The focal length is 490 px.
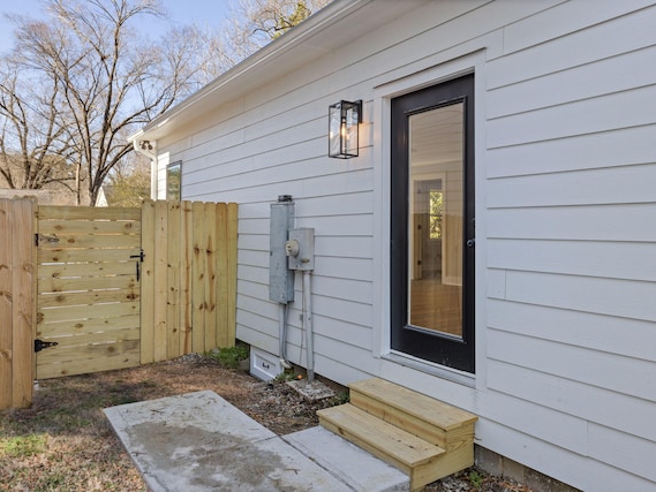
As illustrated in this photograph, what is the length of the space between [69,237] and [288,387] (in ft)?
7.45

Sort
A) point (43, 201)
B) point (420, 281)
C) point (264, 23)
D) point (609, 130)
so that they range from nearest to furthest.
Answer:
point (609, 130) → point (420, 281) → point (264, 23) → point (43, 201)

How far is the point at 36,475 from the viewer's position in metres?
2.55

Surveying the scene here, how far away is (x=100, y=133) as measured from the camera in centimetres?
1753

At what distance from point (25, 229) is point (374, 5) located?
9.63 ft

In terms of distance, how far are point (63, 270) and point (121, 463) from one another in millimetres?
2130

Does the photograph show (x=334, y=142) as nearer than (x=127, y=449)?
No

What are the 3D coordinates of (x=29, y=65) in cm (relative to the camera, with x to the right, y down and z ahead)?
(-1043, -632, 1689)

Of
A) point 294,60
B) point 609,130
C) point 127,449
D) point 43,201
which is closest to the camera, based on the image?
point 609,130

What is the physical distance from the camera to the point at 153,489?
7.58ft

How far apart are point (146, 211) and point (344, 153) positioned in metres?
2.12

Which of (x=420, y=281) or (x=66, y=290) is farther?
(x=66, y=290)

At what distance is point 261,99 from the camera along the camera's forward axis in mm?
4971

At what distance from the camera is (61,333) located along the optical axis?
4.17 meters

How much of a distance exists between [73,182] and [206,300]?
683 inches

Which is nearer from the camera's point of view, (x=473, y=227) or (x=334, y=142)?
(x=473, y=227)

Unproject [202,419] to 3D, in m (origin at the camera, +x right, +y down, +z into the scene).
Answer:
(-0.83, 1.14, 3.19)

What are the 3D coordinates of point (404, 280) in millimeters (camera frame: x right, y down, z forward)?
(514, 234, 3305)

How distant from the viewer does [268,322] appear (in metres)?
4.75

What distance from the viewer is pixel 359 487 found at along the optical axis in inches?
92.1

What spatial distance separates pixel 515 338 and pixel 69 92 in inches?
738

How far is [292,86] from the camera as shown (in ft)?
14.6

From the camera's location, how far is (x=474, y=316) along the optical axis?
279 centimetres
